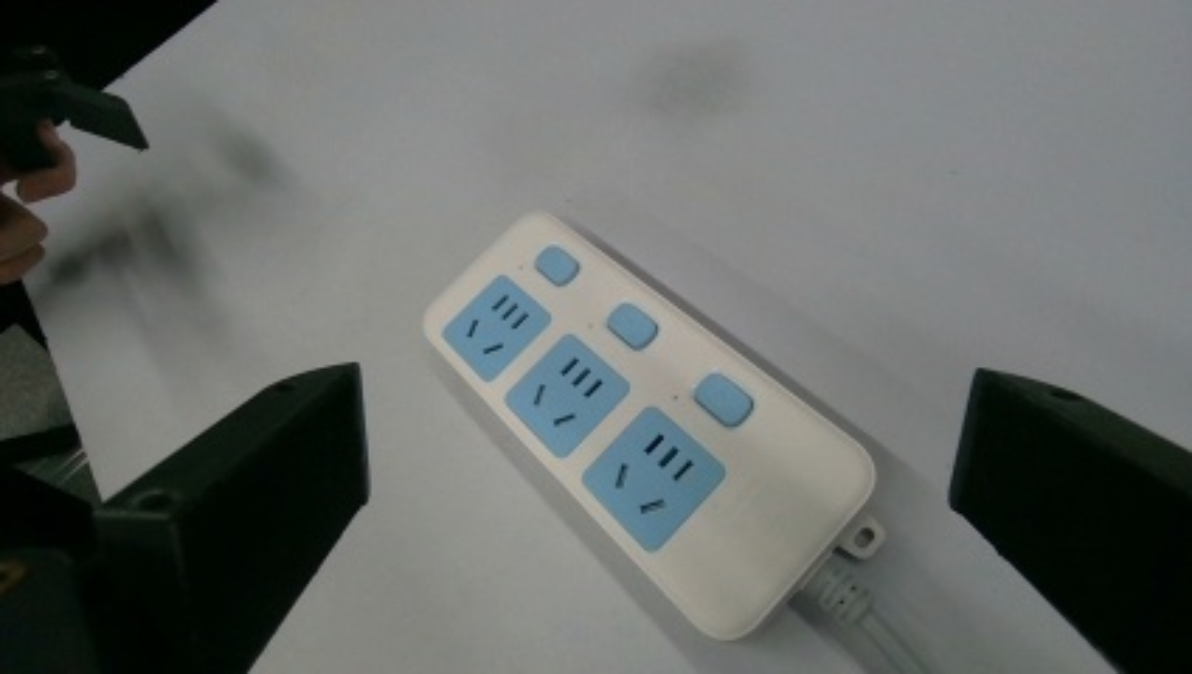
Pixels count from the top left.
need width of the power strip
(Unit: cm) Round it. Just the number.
7
